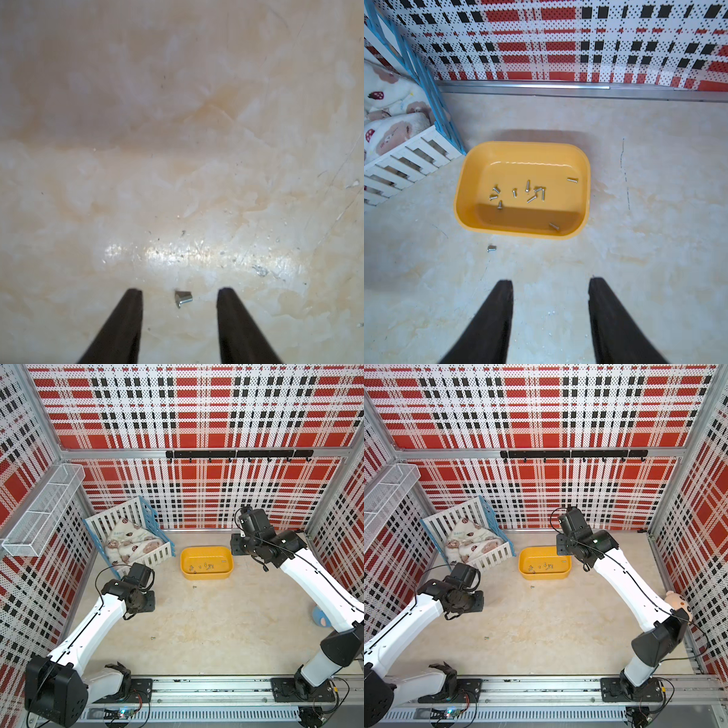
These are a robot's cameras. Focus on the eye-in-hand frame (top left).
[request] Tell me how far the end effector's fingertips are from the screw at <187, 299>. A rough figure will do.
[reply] 14 centimetres.
